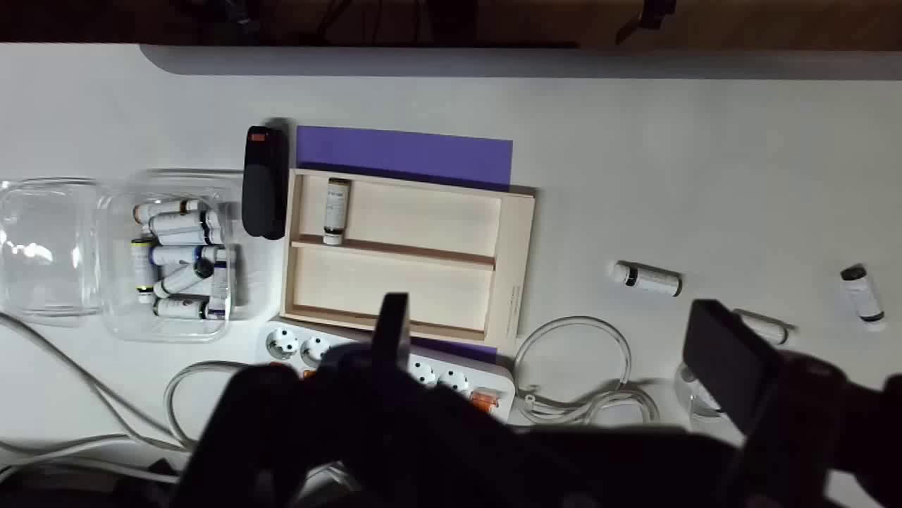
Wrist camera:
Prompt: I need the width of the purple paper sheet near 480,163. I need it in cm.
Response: 5.5 cm

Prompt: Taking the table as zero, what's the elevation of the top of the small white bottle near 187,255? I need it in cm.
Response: 1.9 cm

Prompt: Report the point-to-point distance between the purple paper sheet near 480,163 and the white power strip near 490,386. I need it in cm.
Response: 26.6 cm

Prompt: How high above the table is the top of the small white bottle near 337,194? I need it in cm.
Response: 1.7 cm

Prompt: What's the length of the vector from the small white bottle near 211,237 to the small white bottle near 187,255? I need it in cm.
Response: 3.6 cm

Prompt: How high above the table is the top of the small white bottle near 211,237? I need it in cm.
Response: 1.9 cm

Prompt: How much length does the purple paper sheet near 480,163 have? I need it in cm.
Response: 25.5 cm

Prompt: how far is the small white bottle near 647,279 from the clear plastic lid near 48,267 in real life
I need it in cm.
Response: 73.0 cm

